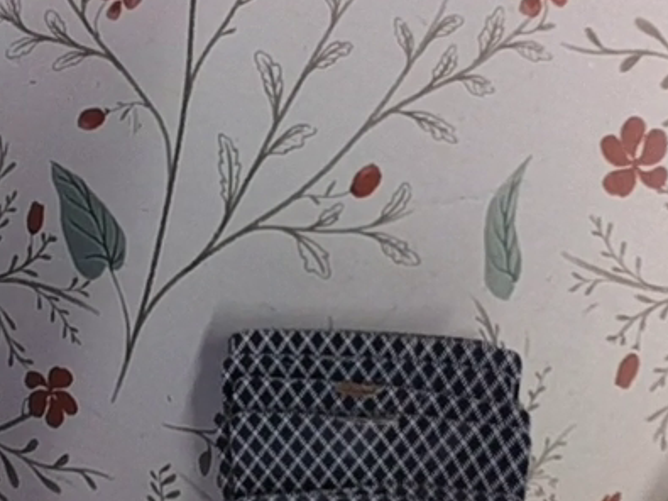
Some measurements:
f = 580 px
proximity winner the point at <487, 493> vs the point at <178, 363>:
the point at <487, 493>
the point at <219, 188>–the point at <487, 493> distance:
9.0 cm
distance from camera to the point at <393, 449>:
11.1 cm
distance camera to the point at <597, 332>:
12.6 cm
